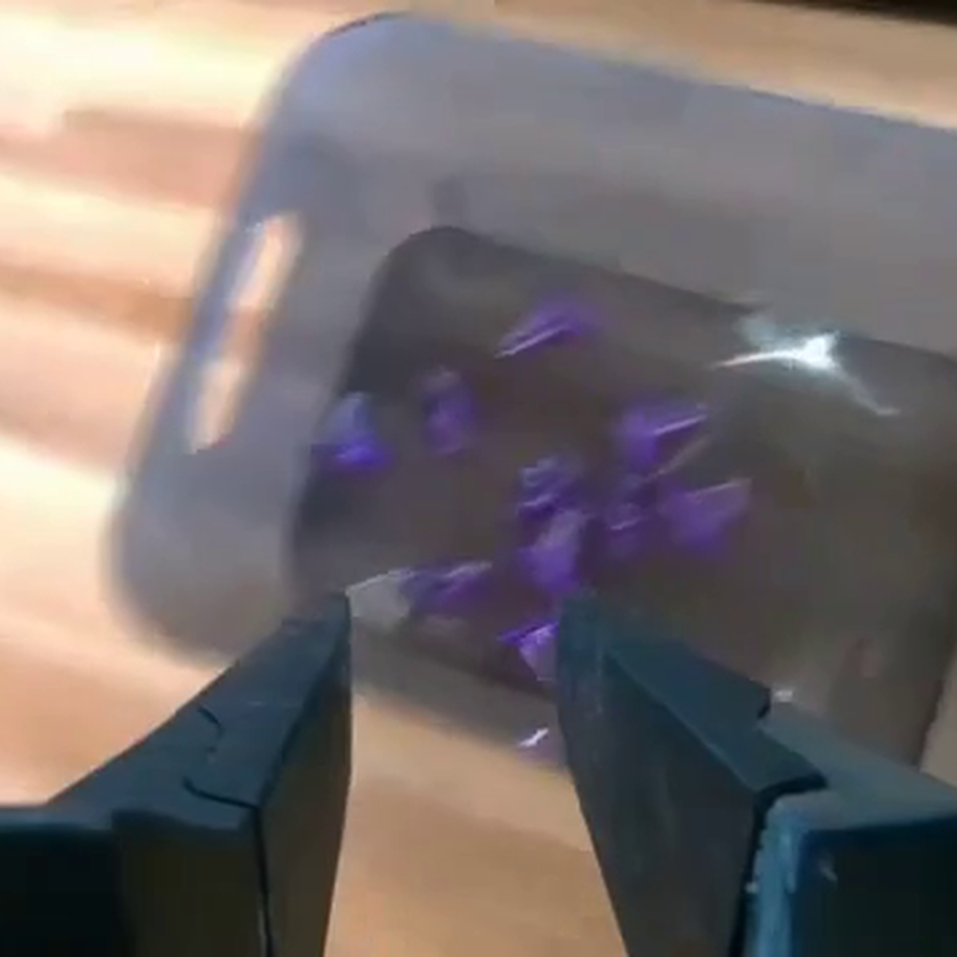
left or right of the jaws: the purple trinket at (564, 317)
I'm going with right.
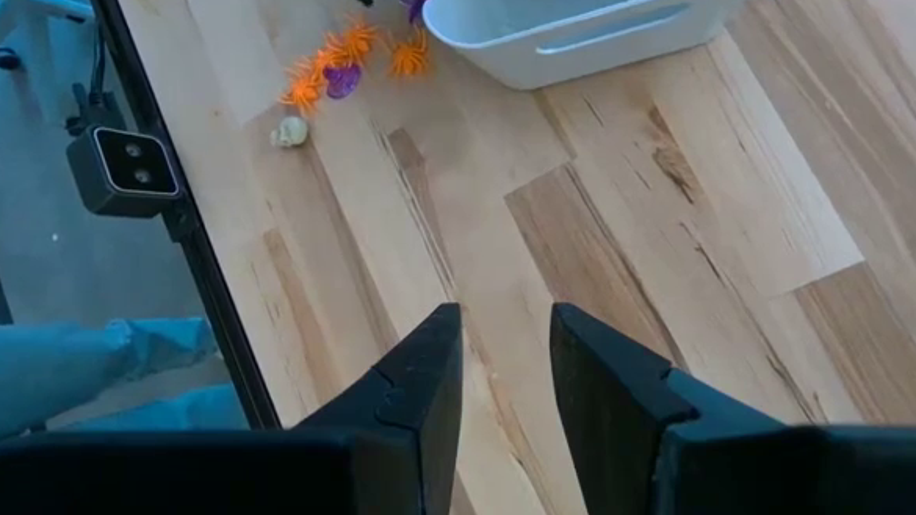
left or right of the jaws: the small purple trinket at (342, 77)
I'm going with left.
